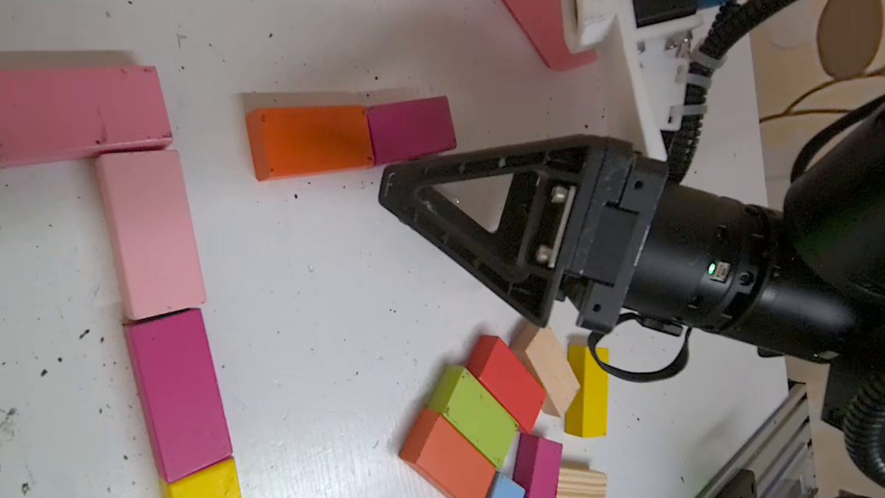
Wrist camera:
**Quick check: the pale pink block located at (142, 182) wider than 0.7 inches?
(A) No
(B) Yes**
(B)

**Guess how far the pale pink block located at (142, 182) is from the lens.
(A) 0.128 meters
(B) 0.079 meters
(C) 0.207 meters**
(C)

